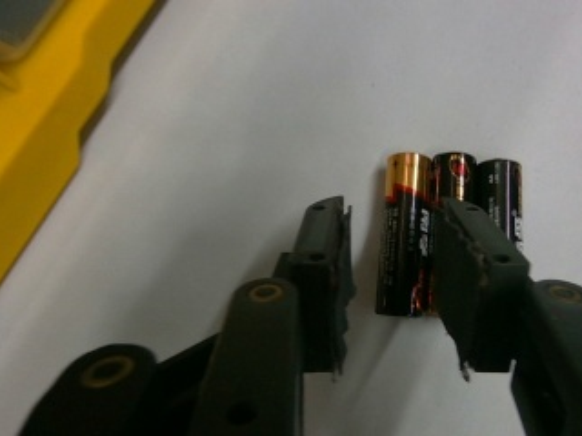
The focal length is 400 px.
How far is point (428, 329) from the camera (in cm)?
11.9
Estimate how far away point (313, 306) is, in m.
0.075
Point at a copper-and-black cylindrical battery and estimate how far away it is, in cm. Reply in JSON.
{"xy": [404, 257], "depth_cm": 10.4}
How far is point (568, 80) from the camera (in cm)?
13.8
